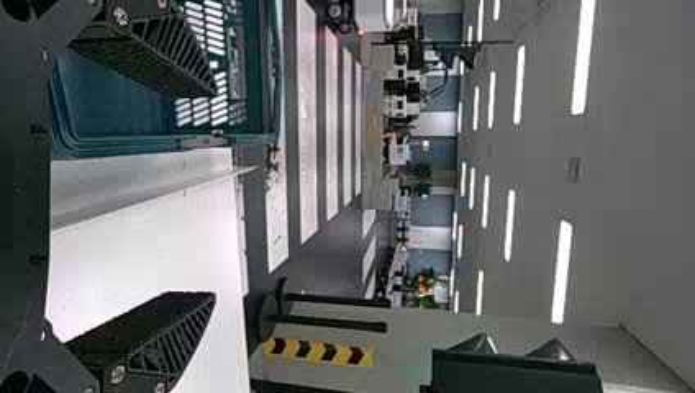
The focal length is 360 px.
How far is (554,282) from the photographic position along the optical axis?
4.096 metres

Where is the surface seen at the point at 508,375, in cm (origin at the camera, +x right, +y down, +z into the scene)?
(72.5, 81.6, 158.6)

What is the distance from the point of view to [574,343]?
8.393ft

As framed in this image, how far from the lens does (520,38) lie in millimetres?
5871

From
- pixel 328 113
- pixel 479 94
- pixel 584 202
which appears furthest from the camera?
pixel 479 94

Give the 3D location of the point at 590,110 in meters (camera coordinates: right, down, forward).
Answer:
(2.357, -0.820, 3.416)

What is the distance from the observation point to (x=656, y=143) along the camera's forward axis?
8.098 ft

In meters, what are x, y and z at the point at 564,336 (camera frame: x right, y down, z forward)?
(1.638, 1.073, 2.661)

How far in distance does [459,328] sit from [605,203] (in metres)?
1.714

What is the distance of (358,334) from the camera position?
106.38 inches

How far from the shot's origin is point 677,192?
7.399 feet

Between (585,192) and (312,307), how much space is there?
286.0 centimetres

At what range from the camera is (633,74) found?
2.752 meters

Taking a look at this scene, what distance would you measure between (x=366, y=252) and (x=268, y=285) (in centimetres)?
493.0

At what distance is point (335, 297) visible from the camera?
9.414 feet

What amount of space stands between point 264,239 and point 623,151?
292.0cm

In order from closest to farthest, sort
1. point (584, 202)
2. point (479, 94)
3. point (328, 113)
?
1. point (584, 202)
2. point (328, 113)
3. point (479, 94)

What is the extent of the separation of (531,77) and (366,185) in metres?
3.268

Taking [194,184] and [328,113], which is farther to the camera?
[328,113]

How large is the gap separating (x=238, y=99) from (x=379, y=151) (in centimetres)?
695.3

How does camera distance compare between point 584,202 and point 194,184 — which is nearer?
point 194,184

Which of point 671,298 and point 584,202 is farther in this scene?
point 584,202

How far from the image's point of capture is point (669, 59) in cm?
237.6
